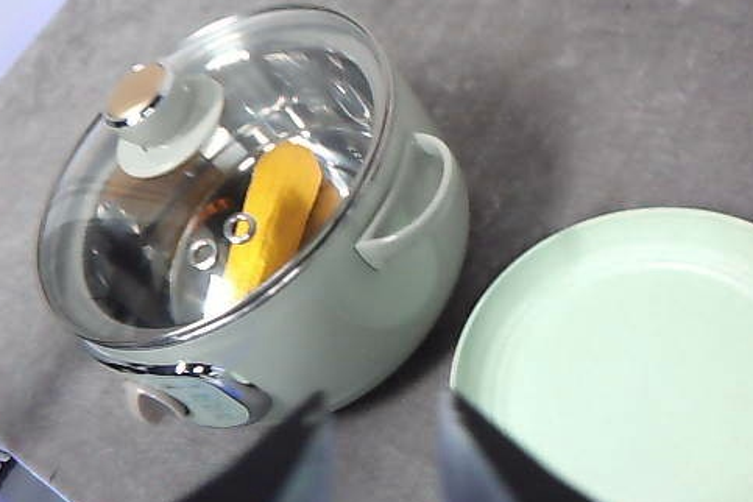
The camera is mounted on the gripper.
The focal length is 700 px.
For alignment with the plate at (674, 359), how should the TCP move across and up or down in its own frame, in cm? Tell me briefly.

Move 15.2 cm to the right and 10.4 cm down.

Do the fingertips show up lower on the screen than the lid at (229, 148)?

Yes.

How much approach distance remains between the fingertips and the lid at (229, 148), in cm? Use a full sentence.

In the gripper's forward direction, the gap from the tips to the lid at (229, 148) measures 38.5 cm.

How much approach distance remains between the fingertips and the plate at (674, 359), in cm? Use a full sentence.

In the gripper's forward direction, the gap from the tips to the plate measures 21.3 cm.

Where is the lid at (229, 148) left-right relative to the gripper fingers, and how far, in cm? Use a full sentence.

Laterally, the lid at (229, 148) lies away from the gripper tips by 11.1 cm to the left.

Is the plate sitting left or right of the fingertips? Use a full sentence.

To center on the plate, the arm must translate right.

